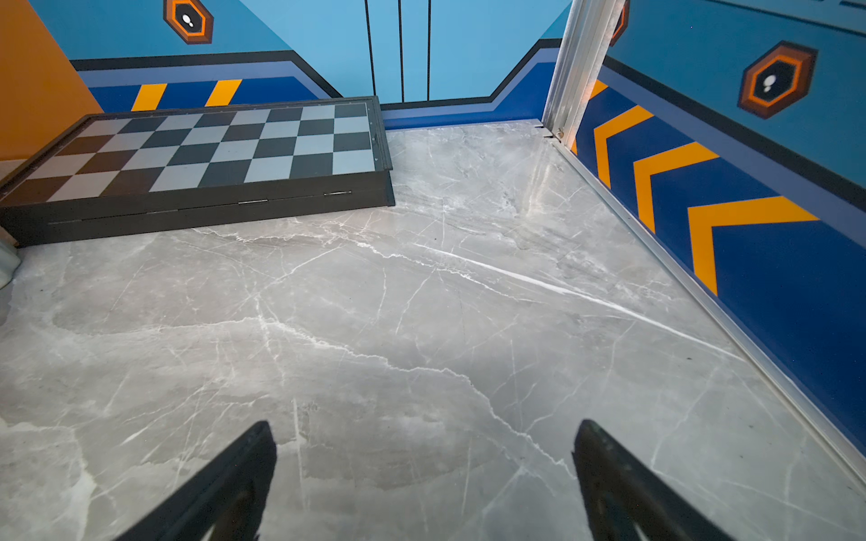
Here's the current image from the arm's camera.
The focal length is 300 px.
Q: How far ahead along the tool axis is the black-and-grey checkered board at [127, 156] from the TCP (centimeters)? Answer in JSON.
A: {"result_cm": 22.1}
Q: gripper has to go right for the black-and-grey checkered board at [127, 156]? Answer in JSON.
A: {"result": false}
